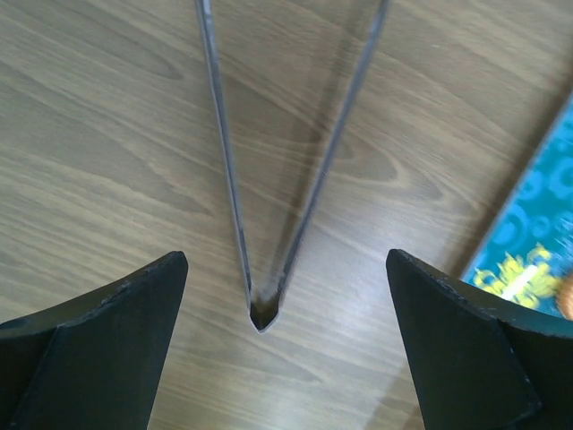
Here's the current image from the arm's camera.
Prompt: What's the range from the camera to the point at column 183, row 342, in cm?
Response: 26.3

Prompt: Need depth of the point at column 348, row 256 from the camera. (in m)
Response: 0.248

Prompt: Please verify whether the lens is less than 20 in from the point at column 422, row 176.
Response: yes

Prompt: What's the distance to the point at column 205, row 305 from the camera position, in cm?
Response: 25.5

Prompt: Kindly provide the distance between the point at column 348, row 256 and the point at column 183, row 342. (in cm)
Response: 14.0

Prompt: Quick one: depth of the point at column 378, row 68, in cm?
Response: 21.7

